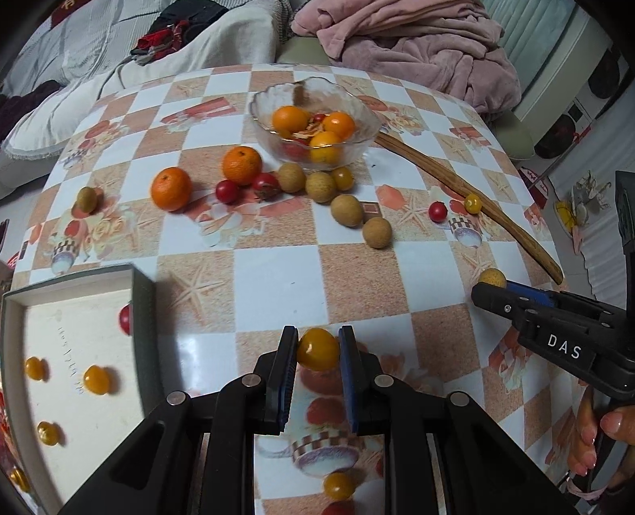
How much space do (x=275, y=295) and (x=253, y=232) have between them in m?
0.055

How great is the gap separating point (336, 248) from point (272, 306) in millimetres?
69

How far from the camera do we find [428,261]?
20.8 centimetres

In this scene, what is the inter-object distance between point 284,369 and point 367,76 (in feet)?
1.493

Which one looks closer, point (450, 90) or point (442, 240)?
point (442, 240)

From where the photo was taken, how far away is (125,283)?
145 millimetres

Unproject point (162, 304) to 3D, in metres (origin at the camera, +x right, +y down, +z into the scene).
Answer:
(-0.116, 0.034, 0.157)

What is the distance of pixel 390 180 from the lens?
0.245 m

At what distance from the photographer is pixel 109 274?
13.1cm

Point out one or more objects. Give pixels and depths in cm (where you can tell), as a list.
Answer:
- oranges [241, 164]: 19.0 cm
- stick [490, 208]: 24.7 cm
- bowl [303, 144]
- yellow cherry tomato [318, 349]: 10.7 cm
- white tray [71, 284]
- tan ball [493, 277]: 15.2 cm

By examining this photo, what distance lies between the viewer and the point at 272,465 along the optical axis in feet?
0.397

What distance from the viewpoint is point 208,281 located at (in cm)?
17.1

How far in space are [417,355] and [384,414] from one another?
12.3cm

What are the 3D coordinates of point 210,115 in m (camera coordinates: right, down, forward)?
(-0.135, -0.182, 0.255)

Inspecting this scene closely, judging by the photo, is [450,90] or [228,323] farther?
[450,90]

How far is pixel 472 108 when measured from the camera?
0.396m

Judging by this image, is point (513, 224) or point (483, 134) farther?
point (483, 134)

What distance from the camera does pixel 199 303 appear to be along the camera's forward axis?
163 millimetres
